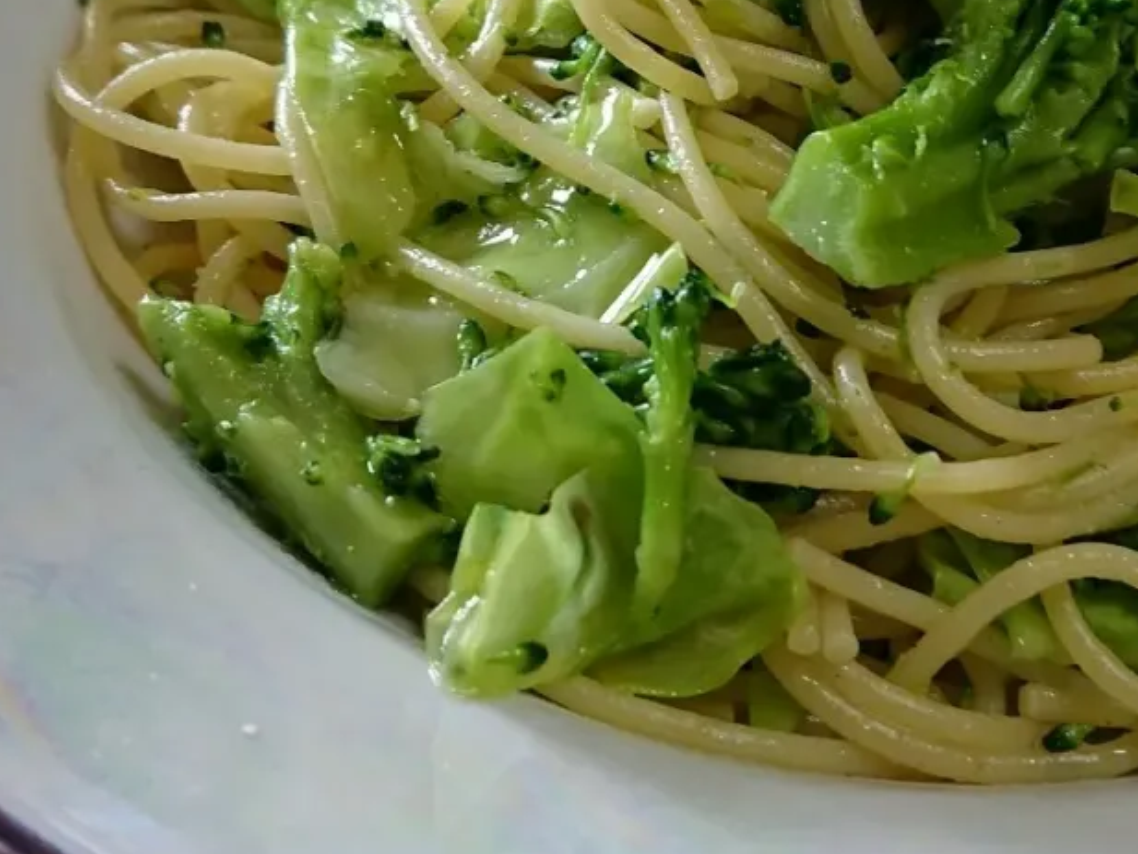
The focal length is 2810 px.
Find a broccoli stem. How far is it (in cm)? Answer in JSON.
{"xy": [292, 427], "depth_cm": 26.7}
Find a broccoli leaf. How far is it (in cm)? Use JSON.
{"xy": [594, 532], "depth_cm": 25.6}
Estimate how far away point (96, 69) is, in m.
0.303
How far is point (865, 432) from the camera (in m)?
0.276
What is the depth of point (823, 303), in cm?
28.3
